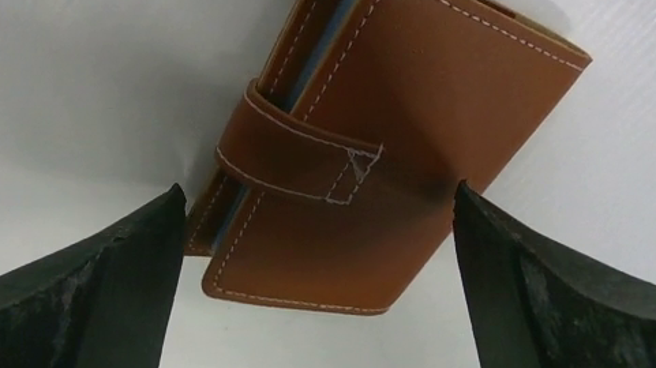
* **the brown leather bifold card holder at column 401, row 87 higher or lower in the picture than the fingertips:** higher
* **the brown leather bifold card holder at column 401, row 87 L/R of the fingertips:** right
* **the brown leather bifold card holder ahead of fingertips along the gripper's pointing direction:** 0.9 cm
